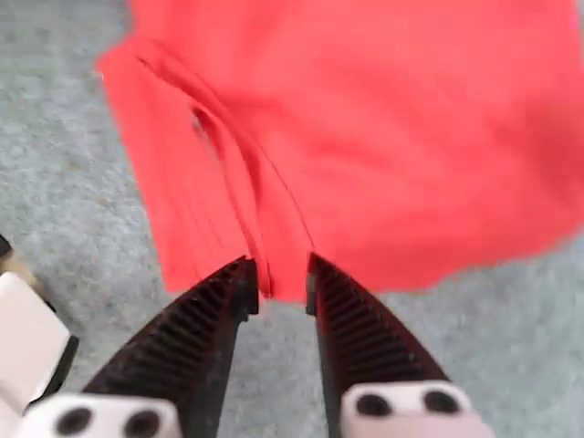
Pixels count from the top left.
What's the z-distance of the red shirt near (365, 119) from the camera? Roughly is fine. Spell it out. eighteen centimetres
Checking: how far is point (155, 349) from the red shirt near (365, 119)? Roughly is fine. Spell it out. thirteen centimetres
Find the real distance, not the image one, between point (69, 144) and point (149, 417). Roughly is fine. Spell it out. fifteen centimetres
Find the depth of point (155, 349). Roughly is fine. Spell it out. nine centimetres
